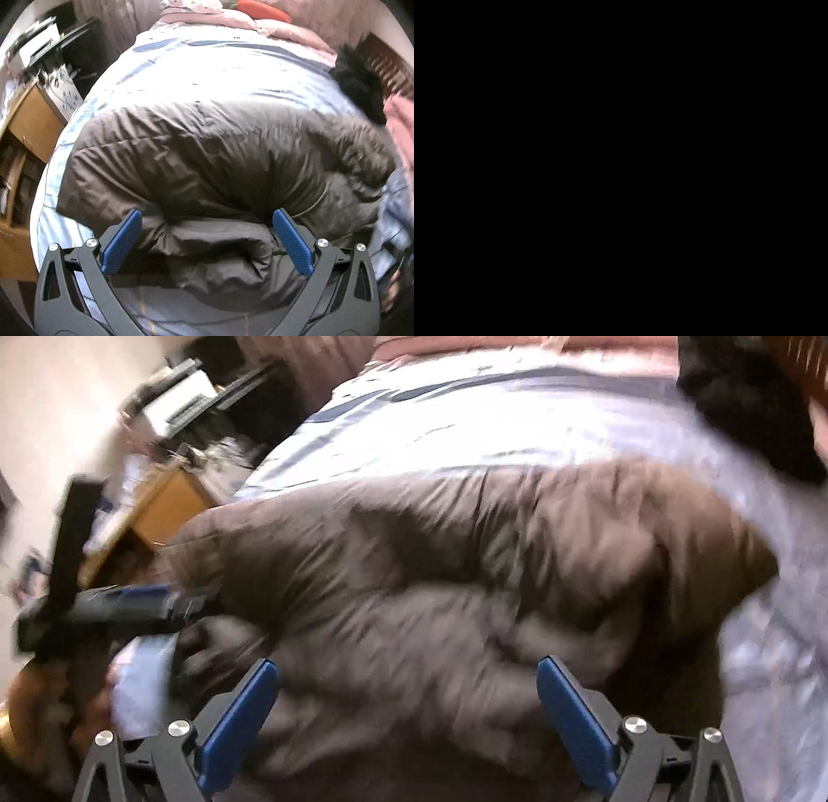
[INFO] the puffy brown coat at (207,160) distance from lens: 11.8 centimetres
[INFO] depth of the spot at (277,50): 49.1 centimetres
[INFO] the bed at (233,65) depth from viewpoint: 37.8 centimetres
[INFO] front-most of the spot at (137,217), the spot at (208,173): the spot at (137,217)
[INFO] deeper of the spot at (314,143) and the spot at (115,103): the spot at (115,103)
